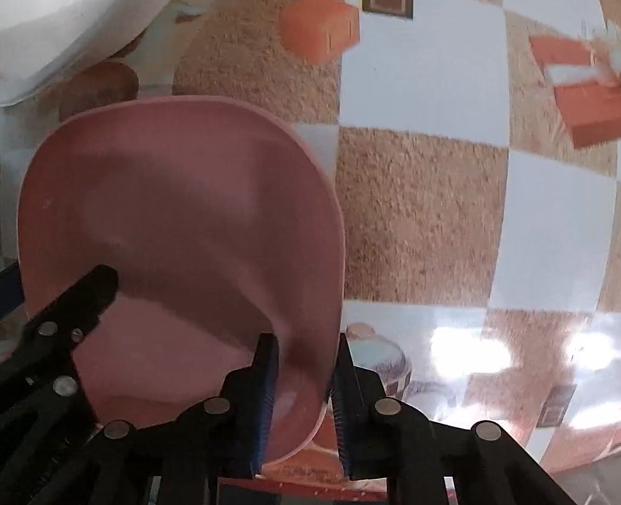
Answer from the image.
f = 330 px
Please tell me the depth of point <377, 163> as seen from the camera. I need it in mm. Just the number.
146
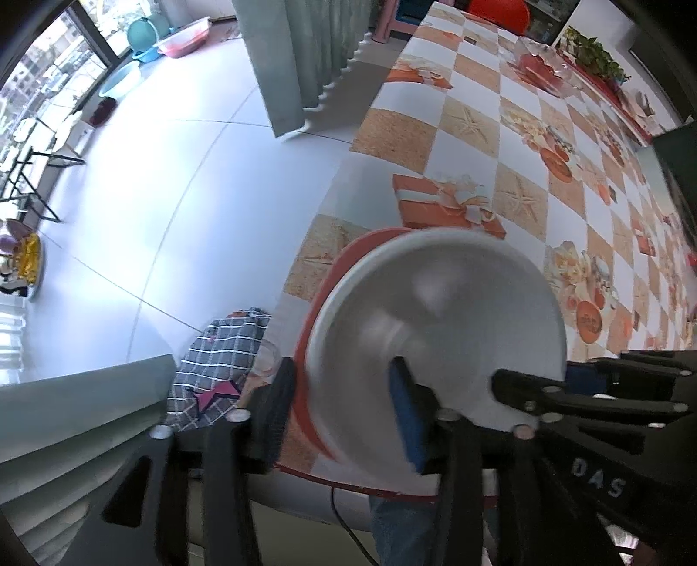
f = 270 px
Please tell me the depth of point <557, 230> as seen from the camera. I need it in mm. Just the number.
186
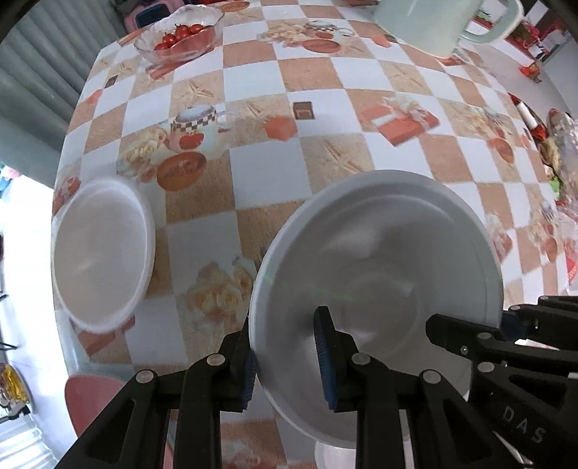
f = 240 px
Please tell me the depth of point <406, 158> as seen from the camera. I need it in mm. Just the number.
204
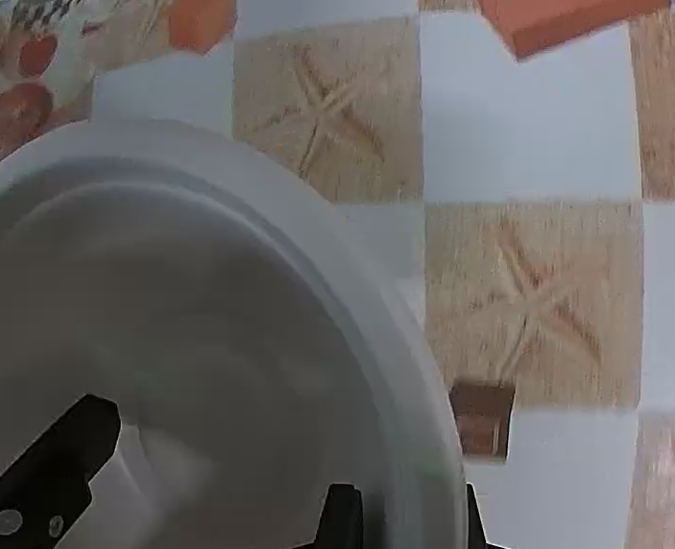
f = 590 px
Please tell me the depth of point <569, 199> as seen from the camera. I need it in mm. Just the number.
154
